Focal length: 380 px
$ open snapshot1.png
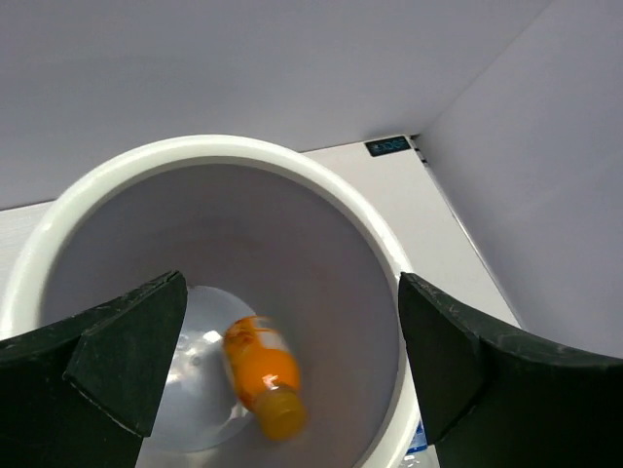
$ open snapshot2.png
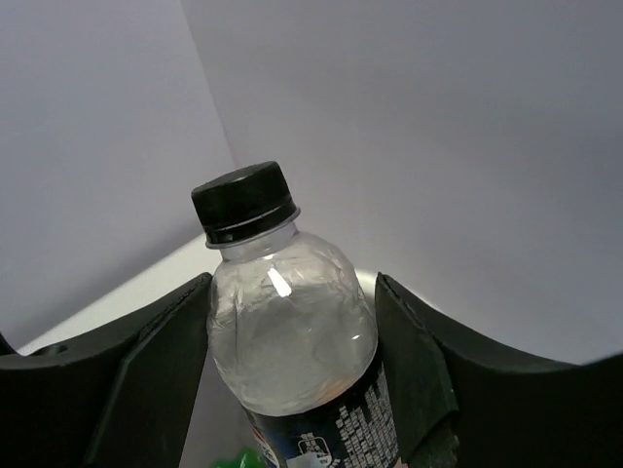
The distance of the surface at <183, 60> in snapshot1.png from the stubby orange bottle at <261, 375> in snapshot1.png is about 30.3 cm.
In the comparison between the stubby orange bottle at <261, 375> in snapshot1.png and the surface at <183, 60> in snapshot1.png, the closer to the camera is the stubby orange bottle at <261, 375> in snapshot1.png.
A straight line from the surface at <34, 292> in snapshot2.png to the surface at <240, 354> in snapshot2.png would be 72.8 cm long.
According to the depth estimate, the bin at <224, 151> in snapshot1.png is 26.8 cm from the camera.
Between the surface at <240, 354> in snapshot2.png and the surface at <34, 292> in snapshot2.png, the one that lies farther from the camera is the surface at <34, 292> in snapshot2.png.
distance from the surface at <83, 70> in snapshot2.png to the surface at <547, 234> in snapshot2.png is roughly 66.1 cm
